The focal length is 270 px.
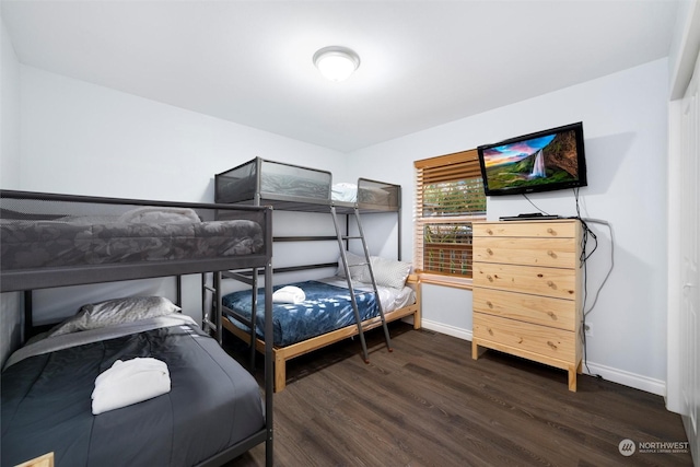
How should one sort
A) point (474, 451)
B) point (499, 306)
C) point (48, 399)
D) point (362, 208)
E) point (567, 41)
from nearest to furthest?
point (48, 399) → point (474, 451) → point (567, 41) → point (499, 306) → point (362, 208)

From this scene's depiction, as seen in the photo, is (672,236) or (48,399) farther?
(672,236)

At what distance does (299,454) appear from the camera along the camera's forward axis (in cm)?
143

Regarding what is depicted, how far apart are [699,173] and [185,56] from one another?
117 inches

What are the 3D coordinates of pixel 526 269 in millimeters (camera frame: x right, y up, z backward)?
(1400, -286, -2172)

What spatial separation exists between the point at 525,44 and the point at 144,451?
2.87 meters

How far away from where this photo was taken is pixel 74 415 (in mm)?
1040

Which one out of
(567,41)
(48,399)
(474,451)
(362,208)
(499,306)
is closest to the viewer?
(48,399)

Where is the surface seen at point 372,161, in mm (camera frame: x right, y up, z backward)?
(317, 1020, -3873)

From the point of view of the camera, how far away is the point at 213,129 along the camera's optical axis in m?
2.90

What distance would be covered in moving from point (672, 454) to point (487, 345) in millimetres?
1075

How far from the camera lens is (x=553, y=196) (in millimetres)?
2418

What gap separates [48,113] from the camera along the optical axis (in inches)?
82.4

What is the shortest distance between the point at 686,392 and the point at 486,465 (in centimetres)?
128

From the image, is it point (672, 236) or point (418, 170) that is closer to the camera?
point (672, 236)

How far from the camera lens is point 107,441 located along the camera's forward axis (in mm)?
967

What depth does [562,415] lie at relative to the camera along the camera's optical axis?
1727mm

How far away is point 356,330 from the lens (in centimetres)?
258

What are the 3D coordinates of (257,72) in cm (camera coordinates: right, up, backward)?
(-70, 121, -207)

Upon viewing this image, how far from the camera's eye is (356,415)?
1738 mm

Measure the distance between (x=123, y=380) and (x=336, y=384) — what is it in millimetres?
1391

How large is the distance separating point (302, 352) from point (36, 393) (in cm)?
140

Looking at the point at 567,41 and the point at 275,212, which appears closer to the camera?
the point at 567,41
